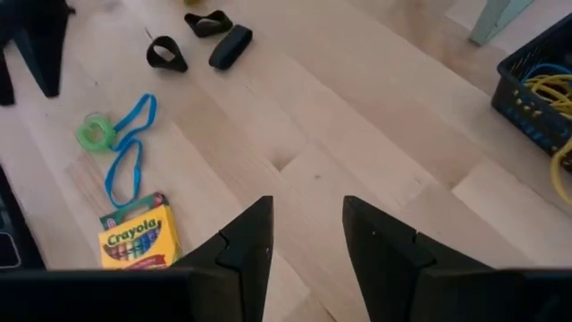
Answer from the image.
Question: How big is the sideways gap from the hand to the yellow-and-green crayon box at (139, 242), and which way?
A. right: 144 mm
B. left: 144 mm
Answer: B

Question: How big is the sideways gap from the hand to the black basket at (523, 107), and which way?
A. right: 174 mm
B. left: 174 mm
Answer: A

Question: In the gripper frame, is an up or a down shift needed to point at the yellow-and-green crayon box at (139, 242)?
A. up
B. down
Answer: B

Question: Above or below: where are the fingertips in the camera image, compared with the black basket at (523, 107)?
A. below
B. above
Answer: A

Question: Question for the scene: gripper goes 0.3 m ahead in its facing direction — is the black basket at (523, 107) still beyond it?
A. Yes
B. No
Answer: B

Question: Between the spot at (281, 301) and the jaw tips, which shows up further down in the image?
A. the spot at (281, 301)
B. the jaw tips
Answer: A

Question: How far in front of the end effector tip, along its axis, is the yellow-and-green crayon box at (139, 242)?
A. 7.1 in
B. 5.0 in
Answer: B

